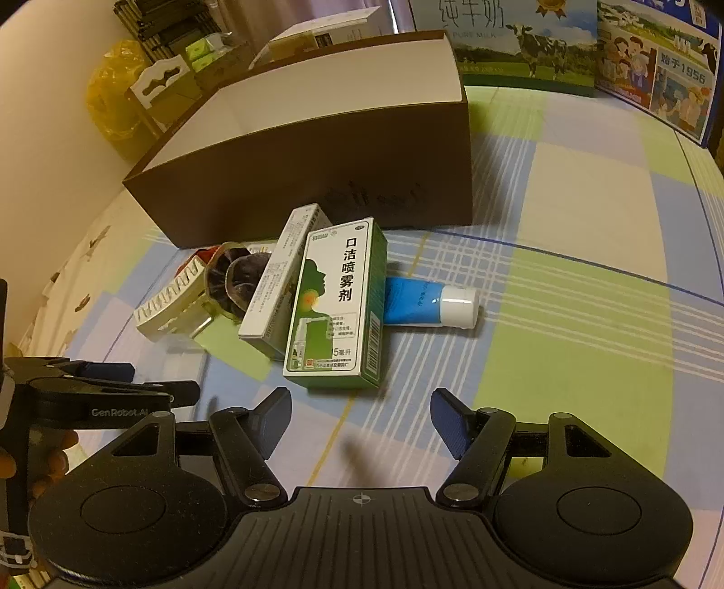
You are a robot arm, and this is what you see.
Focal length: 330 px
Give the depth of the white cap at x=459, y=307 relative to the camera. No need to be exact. Approximately 0.21 meters.
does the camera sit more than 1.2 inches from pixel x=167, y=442 Yep.
